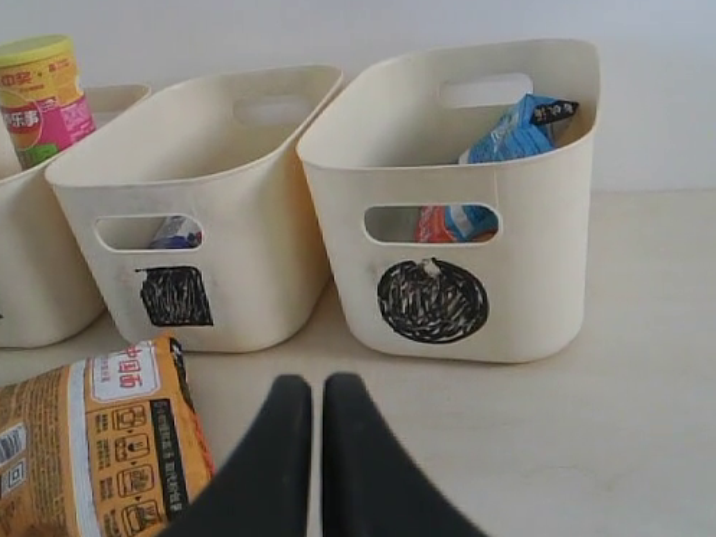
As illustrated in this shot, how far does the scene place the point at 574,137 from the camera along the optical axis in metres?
0.545

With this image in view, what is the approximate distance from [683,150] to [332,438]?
585mm

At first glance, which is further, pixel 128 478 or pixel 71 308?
pixel 71 308

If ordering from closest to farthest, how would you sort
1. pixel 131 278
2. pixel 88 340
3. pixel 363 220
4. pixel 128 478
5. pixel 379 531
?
1. pixel 379 531
2. pixel 128 478
3. pixel 363 220
4. pixel 131 278
5. pixel 88 340

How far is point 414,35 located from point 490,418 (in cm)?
33.8

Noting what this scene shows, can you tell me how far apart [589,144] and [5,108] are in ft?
1.405

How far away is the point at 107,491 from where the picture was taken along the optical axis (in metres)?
0.362

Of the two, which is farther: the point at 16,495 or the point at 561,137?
the point at 561,137

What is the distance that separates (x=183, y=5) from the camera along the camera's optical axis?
636 mm

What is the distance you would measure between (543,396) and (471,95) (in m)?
0.285

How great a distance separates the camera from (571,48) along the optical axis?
54.8 centimetres

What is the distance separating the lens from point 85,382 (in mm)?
422

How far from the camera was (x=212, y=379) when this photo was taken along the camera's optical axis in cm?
49.6

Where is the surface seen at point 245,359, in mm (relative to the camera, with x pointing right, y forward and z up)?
(-81, 509, -65)

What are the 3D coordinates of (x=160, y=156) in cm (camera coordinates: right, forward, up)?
(-17.4, 61.6, 9.9)

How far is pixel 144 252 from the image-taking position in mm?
473

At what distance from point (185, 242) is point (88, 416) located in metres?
0.201

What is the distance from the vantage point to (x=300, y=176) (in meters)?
0.474

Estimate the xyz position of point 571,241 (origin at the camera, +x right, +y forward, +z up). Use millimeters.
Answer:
(123, 417, 16)

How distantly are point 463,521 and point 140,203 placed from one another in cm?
40.2

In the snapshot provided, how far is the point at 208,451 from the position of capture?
0.405m

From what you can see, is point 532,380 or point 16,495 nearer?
point 16,495

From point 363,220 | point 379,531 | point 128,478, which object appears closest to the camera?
point 379,531
